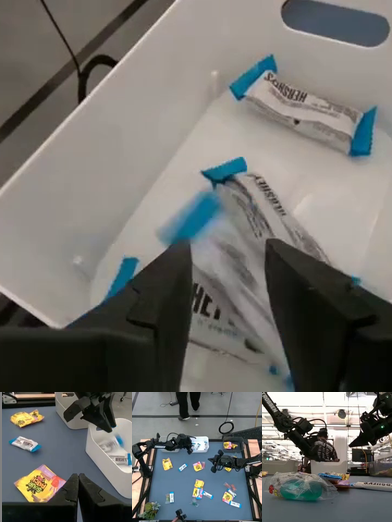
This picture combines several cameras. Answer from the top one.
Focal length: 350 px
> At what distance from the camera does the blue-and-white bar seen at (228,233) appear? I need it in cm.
16.2 cm.
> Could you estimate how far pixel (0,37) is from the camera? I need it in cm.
175.8 cm.
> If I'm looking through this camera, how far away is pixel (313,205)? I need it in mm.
190 mm.
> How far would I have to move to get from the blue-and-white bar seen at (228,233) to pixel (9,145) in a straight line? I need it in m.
1.464 m.
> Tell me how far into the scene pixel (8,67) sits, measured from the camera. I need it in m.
1.633 m.
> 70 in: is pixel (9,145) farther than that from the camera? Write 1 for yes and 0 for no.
0
